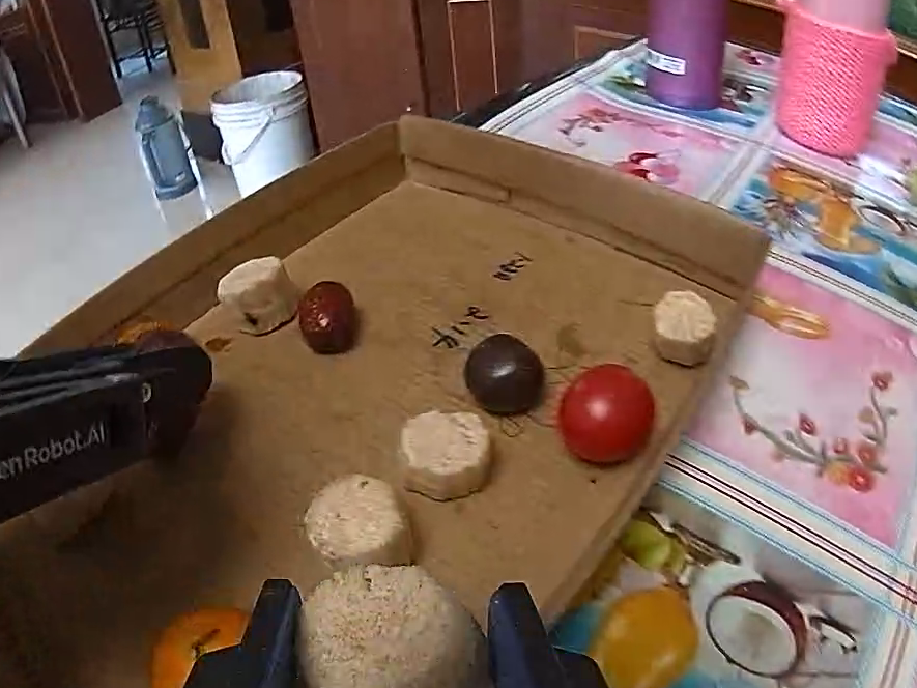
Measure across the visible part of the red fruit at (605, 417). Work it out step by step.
Real size ~ 3.1 cm
Edges: (571, 452), (642, 380)
Size in pixels = sqrt((642 - 571)**2 + (452 - 380)**2) = 101 px
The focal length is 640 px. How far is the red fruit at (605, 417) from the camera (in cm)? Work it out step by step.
Distance from the camera = focal length * real size / size in pixels = 640 * 3.1 / 101 = 19.6 cm
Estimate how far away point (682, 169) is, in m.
0.33
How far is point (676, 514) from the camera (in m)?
0.18
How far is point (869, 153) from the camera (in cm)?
34.0
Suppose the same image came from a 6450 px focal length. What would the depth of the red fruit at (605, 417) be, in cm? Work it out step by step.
Distance from the camera = focal length * real size / size in pixels = 6450 * 3.1 / 101 = 198.0 cm
